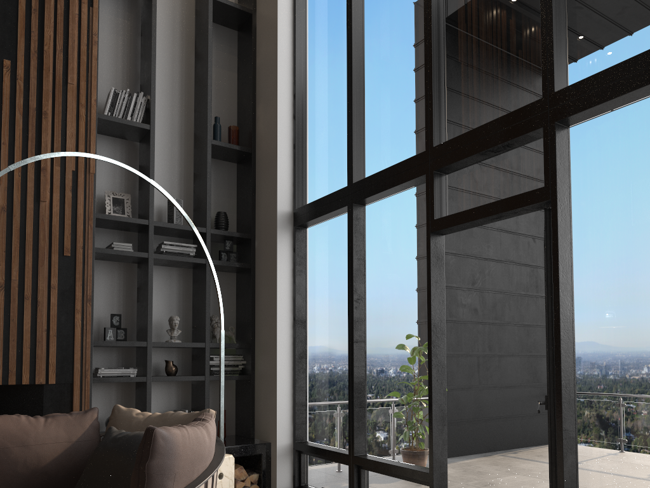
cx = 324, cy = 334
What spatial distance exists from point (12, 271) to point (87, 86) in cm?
156

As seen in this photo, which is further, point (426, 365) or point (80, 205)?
point (80, 205)

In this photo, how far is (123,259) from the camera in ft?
15.5

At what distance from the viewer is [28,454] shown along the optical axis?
9.83 ft

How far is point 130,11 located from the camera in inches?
197

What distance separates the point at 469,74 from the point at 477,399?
4486 millimetres

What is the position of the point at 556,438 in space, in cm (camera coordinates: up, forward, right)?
(-53, 285, 119)

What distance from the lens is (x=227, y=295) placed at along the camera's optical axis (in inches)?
213

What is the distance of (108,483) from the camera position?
9.33 feet

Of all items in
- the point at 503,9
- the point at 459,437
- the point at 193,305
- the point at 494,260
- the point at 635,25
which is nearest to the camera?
the point at 635,25

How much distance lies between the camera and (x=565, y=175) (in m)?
2.83

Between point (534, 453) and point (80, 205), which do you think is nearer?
point (80, 205)

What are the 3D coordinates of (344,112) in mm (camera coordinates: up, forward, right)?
(1805, 4526, 163)

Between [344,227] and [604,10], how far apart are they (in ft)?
7.42

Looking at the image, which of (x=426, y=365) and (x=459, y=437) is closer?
(x=426, y=365)

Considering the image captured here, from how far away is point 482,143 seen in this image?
319 cm

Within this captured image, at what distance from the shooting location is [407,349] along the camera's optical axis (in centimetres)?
383

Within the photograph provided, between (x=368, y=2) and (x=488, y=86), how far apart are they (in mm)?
1613

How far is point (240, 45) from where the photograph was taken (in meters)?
5.52

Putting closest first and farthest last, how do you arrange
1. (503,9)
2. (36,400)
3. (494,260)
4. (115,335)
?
(503,9)
(36,400)
(115,335)
(494,260)

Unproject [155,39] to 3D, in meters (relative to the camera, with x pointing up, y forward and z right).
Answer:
(2.53, 4.77, -1.46)

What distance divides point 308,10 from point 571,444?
4399 mm

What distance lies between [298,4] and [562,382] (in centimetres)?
422
